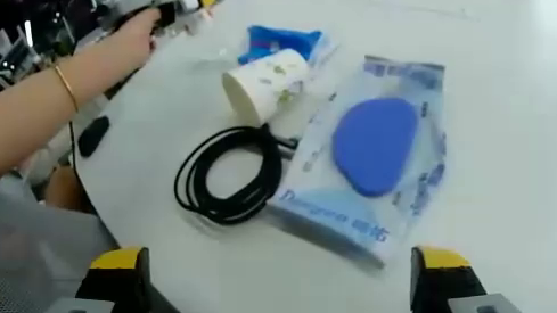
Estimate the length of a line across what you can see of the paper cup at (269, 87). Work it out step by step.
True span ≈ 5.7 cm
Edge pixels: (258, 59), (278, 109)
Span in pixels = √((278 − 258)² + (109 − 59)²) = 54 px
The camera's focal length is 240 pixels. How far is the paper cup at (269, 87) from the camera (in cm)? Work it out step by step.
Depth = focal length × true span / span in pixels = 240 × 5.7 / 54 = 25.3 cm
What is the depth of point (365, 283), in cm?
14.6
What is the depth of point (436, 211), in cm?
15.8
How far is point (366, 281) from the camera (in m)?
0.147
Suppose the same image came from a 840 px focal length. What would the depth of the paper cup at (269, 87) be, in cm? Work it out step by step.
Depth = focal length × true span / span in pixels = 840 × 5.7 / 54 = 88.7 cm
